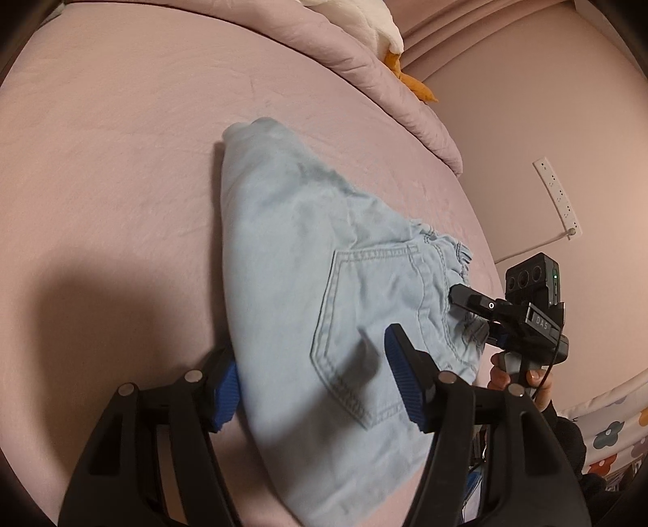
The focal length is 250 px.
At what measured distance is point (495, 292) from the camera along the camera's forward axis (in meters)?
0.54

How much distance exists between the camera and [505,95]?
846mm

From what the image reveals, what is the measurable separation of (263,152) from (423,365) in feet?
0.40

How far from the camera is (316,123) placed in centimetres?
24.5

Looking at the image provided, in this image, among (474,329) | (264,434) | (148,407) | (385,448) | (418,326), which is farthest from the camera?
(474,329)

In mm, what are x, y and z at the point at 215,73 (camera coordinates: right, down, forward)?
(-104, -180, 167)

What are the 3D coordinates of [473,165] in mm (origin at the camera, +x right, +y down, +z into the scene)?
(781, -518, 1063)

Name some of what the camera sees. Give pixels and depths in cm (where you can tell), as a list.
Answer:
- white plush duck [376,28]
- pink bed [113,170]
- rumpled pink duvet [364,65]: 38.0 cm
- light-blue denim pants [307,292]: 10.7 cm

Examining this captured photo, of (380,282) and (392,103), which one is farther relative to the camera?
(392,103)

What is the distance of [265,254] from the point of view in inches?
3.96

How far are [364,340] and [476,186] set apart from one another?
1288 millimetres

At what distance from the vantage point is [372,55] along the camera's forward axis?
42.4 cm

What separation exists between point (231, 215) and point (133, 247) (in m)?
0.05

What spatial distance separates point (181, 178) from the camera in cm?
11.4

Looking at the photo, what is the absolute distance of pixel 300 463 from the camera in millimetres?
81

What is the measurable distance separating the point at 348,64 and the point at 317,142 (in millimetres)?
302

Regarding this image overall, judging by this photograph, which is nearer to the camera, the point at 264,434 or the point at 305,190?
the point at 264,434

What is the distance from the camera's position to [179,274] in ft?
0.32
